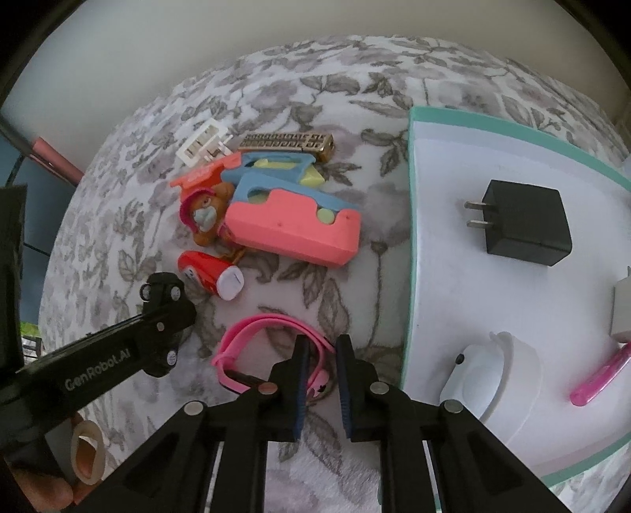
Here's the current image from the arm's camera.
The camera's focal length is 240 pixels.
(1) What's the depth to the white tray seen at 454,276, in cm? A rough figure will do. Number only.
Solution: 12
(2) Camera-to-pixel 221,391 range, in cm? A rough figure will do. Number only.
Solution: 14
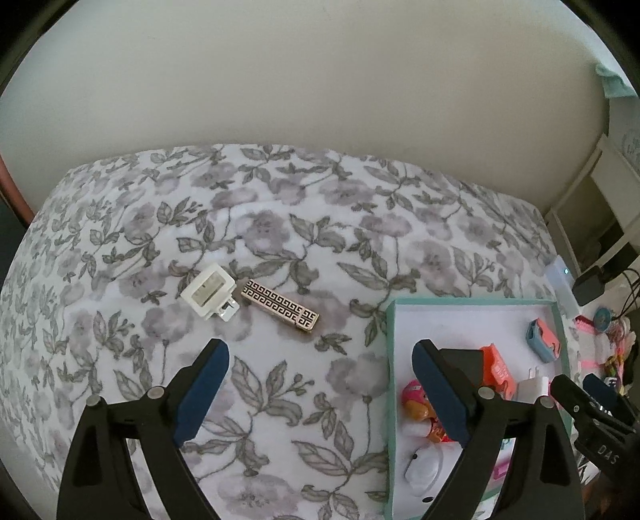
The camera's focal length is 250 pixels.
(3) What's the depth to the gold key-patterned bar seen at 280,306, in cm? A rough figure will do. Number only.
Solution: 24
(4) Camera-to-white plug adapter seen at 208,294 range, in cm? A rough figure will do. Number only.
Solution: 23
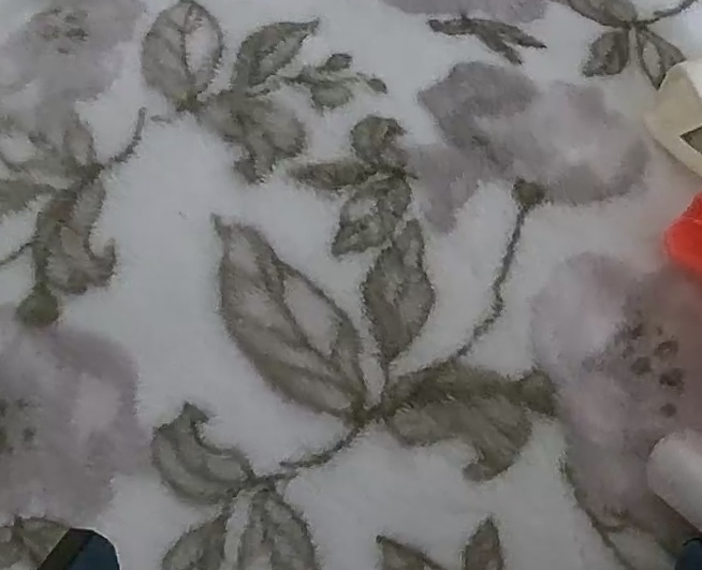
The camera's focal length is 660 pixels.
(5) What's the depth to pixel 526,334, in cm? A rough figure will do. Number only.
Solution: 16
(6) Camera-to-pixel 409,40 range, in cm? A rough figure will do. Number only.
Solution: 20
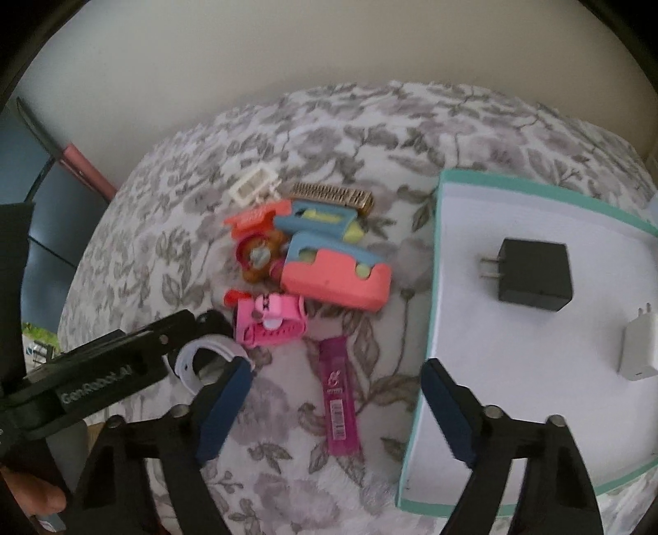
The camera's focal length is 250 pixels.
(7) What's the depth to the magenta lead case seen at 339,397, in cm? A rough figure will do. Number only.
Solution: 15
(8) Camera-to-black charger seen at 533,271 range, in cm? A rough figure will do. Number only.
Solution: 12
